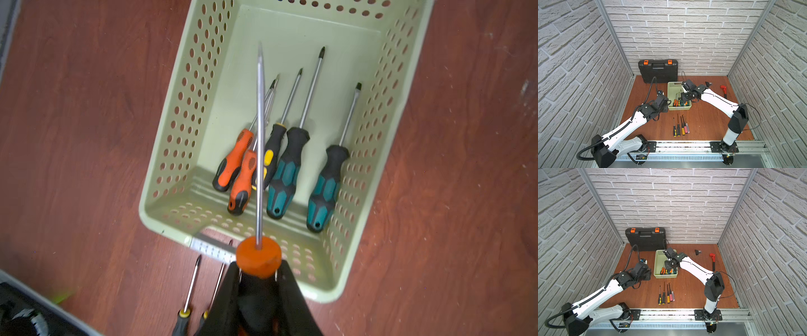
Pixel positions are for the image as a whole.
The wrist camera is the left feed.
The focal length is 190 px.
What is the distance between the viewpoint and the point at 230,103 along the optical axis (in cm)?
26.7

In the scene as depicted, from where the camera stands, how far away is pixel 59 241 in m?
0.314

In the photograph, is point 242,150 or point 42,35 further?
point 42,35

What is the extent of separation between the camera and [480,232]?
0.725 ft

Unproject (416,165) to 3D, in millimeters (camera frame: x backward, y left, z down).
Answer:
(-231, -189, -1)

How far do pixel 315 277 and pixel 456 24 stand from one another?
319 mm

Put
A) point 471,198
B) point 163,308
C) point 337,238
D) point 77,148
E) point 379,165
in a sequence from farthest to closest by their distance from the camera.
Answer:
point 77,148, point 163,308, point 471,198, point 337,238, point 379,165

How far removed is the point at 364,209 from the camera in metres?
0.159

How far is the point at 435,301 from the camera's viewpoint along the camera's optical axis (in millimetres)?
227

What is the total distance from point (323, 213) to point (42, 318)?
0.486 meters

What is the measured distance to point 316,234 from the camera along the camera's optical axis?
246 millimetres

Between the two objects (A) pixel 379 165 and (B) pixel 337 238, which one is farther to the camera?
(B) pixel 337 238

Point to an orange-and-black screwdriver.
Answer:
(259, 145)

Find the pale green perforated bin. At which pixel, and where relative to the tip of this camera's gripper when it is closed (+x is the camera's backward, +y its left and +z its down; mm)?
(152, 215), offset (-107, 119, -2)

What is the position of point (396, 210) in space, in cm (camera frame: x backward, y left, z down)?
(-23.4, -16.6, 5.1)

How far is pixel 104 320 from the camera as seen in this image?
0.301 metres

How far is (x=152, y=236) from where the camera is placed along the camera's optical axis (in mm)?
288

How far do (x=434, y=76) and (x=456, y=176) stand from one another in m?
0.115

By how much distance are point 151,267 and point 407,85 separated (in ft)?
1.239
